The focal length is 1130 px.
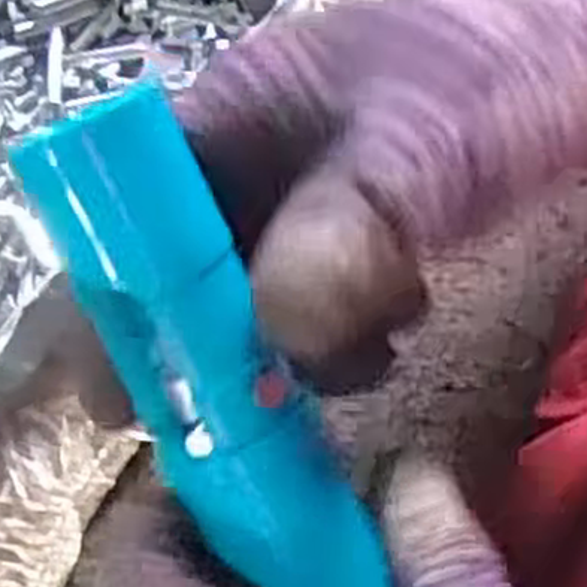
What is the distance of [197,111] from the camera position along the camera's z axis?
0.698ft

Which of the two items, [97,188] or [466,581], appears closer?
[97,188]

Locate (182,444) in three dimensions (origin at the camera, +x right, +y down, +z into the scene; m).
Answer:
(-0.020, 0.027, 0.200)

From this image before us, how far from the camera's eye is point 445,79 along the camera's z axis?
209mm

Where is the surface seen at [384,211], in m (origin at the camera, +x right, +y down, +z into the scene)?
(0.015, -0.013, 0.189)

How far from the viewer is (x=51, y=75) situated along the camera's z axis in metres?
0.344

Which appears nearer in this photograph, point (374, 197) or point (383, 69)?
point (374, 197)

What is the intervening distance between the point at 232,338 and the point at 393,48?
6.2 cm

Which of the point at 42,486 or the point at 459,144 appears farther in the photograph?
the point at 42,486

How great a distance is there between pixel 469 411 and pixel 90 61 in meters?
0.156

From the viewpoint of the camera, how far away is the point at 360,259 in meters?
0.181

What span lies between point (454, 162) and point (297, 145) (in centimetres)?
2.8

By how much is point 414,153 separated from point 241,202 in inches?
1.23

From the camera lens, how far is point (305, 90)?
0.212m

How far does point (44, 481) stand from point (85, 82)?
12.8 cm

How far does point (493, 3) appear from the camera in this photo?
0.751ft

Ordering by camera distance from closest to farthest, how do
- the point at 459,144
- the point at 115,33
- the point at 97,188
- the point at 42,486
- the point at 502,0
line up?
the point at 97,188, the point at 459,144, the point at 502,0, the point at 42,486, the point at 115,33

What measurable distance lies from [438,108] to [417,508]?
0.243ft

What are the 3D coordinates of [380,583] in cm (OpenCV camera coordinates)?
(1.6, 5.4, 21.0)

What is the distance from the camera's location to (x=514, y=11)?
229 millimetres

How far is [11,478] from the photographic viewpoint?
28.3 cm

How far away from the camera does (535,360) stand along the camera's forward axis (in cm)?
32.3

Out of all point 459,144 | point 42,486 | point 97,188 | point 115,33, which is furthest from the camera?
point 115,33
